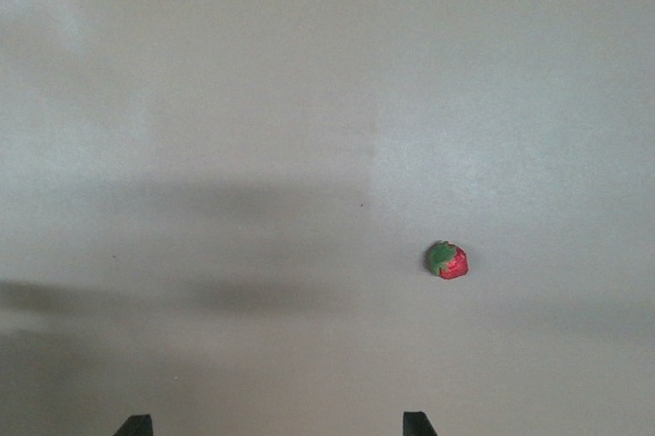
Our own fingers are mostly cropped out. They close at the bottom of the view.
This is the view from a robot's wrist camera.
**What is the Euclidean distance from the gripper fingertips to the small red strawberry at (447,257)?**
about 0.246 m

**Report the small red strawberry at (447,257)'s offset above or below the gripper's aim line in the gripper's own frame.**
up: 0.042 m

